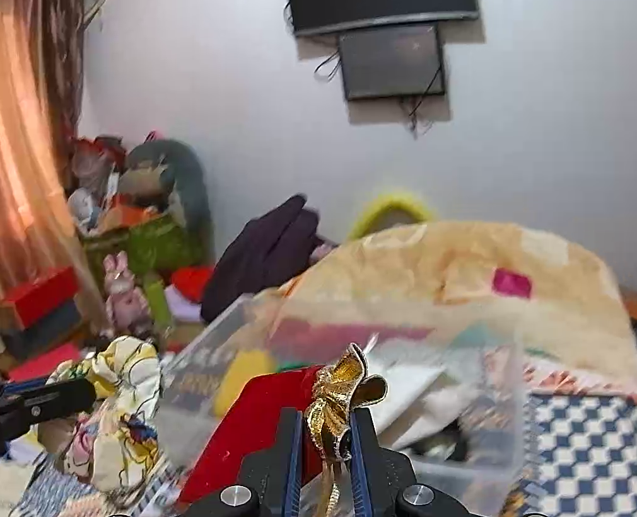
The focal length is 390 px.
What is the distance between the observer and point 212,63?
164.9cm

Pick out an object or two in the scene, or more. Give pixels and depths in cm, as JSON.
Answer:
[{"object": "red velvet pouch", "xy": [262, 432], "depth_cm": 12.5}, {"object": "bin", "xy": [457, 407], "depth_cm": 22.7}]

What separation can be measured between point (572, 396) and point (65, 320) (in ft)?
4.234

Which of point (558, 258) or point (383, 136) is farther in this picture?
point (383, 136)

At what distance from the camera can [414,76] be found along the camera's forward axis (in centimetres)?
133.8

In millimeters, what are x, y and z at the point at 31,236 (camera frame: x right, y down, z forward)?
(-1360, -172, 1502)

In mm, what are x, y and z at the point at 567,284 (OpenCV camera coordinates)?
(507, 32, 679)

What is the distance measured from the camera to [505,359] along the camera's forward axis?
0.288 meters

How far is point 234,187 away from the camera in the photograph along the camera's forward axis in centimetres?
184.5

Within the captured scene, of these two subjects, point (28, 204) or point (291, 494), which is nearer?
point (291, 494)

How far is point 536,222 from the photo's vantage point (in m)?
1.433

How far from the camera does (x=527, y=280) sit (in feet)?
2.324

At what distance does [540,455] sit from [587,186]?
1.491 meters

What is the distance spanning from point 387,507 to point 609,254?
70.12 inches

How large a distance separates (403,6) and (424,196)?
0.799m

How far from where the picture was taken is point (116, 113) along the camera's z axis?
190.5cm

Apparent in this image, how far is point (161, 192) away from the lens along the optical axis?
5.764ft

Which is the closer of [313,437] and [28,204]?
[313,437]
